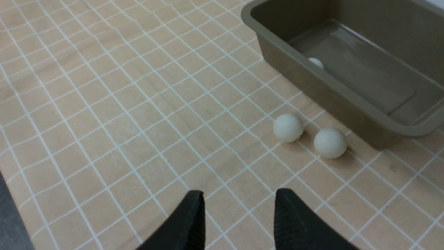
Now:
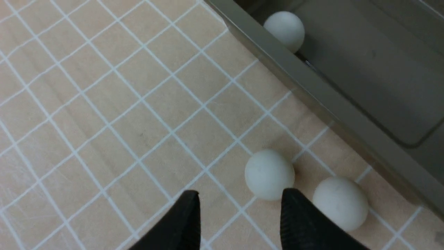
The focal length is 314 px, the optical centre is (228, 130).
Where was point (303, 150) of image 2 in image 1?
[308, 121]
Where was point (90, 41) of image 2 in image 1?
[175, 60]
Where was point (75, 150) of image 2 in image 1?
[165, 116]
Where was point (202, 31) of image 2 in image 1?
[246, 58]
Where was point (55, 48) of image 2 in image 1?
[153, 63]
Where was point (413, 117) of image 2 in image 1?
[377, 107]
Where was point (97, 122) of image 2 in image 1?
[180, 103]
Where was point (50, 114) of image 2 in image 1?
[149, 97]
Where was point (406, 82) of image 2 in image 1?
[372, 89]
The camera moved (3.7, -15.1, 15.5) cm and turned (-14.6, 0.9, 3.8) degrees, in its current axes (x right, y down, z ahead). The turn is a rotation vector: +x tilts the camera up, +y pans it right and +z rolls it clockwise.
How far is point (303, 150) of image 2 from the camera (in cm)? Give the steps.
Same point in image 1: (308, 121)
Lens distortion: small
With the camera's turn undone = (308, 121) rotated by (14.6, -0.9, -3.8) degrees = (303, 33)
Disparity in y = 33 − 150 = -117 px
Pixels from centre = 33 − 130 = -97 px
Depth = (focal length × move down − pixels from centre × move ahead) / disparity = (314 × (-15.1) − (-97) × 15.5) / (-117) = (-4741.4 − (-1503.5)) / (-117) = -3237.9 / (-117) = 27.7 cm
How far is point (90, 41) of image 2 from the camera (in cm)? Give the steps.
Same point in image 1: (175, 60)
Lens distortion: small
With the camera's turn undone = (175, 60) rotated by (14.6, -0.9, -3.8) degrees = (157, -27)
Disparity in y = -27 − 41 = -68 px
Pixels from centre = -27 − 130 = -157 px
Depth = (focal length × move down − pixels from centre × move ahead) / disparity = (314 × (-15.1) − (-157) × 15.5) / (-68) = (-4741.4 − (-2433.5)) / (-68) = -2307.9 / (-68) = 33.9 cm
